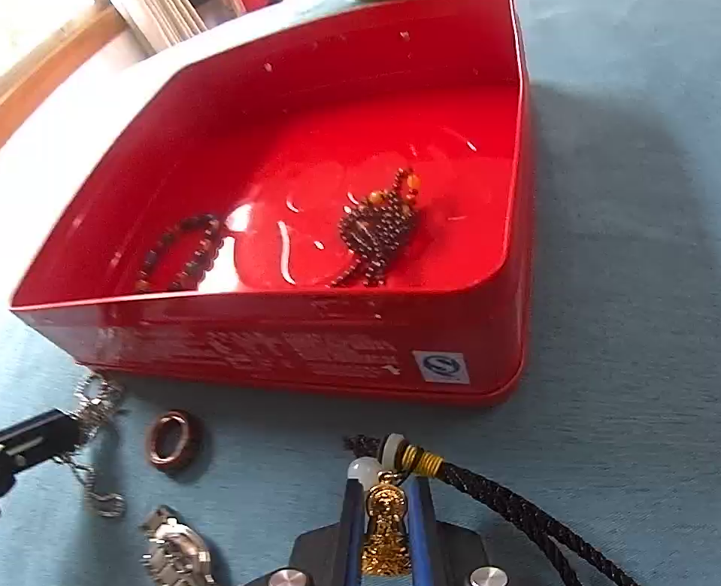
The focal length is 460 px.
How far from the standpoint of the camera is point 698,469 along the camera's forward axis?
113 millimetres

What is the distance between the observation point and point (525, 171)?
147 millimetres

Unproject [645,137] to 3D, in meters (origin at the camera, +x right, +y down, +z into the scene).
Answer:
(0.150, -0.092, 0.207)

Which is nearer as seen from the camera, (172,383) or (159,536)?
(159,536)

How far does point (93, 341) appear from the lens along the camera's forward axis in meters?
0.190

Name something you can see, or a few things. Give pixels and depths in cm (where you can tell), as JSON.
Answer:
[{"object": "gold pendant", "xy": [385, 529], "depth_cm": 9.9}, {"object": "red tin box", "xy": [303, 350], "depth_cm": 14.7}, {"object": "dark bead bracelet", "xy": [181, 253]}, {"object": "brown ring", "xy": [173, 438]}, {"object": "steel watch", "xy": [181, 560], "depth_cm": 14.0}]

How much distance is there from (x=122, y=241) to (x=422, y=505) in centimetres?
26.1

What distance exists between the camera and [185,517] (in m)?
0.163

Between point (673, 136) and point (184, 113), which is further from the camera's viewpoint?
point (184, 113)

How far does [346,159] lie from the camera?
0.266 meters

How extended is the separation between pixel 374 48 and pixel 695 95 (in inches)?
8.24

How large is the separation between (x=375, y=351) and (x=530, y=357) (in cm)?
6.1

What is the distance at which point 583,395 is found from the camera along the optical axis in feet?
0.469

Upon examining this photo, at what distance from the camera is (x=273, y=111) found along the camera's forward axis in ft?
1.085

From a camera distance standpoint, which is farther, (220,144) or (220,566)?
(220,144)

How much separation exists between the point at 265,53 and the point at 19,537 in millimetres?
348

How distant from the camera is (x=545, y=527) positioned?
11.6 cm

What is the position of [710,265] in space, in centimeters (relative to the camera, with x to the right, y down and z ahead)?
(14.5, -1.8, 15.3)
